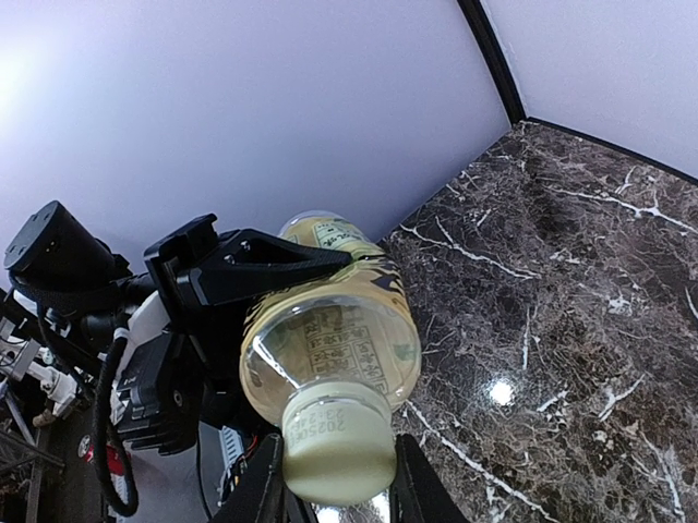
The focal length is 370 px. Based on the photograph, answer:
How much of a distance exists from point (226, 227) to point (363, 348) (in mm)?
542

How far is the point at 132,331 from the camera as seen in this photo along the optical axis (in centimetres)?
15.9

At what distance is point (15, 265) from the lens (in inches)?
6.26

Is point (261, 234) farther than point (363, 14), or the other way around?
point (363, 14)

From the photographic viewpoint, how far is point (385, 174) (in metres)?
0.676

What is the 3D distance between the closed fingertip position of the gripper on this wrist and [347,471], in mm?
16

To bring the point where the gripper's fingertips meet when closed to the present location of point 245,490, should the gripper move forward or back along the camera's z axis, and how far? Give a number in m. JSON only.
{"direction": "back", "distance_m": 0.028}

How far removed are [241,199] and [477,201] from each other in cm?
39.8

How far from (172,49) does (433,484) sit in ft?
1.916

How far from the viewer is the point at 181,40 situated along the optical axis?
44.7 centimetres

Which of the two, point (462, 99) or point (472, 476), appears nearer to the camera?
point (472, 476)

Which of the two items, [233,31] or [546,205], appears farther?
[546,205]

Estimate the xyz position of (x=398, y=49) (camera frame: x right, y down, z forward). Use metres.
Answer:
(0.104, -0.370, 0.573)

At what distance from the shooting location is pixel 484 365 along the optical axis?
1.388 ft

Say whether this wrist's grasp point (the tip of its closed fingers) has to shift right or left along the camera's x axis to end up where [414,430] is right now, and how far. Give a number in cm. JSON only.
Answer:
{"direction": "right", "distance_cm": 9.3}

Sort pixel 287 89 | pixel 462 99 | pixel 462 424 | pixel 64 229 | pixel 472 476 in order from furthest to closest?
pixel 462 99
pixel 287 89
pixel 462 424
pixel 472 476
pixel 64 229

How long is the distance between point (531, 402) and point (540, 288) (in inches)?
6.09

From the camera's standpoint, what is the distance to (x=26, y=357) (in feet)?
2.034

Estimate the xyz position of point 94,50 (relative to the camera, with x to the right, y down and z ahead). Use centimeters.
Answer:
(-35.4, -30.7, 40.0)

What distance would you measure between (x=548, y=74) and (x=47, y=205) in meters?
0.741

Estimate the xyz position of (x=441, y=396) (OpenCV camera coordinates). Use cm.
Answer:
(12.7, 16.5, 43.0)

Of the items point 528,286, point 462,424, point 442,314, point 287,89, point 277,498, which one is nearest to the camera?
point 277,498

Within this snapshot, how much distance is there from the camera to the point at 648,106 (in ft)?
1.284

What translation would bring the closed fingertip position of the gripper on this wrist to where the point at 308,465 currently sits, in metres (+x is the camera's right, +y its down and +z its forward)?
(-0.007, -0.005, -0.016)

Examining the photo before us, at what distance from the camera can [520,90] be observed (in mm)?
652

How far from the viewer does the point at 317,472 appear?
0.078 meters

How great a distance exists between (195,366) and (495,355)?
37.3 centimetres
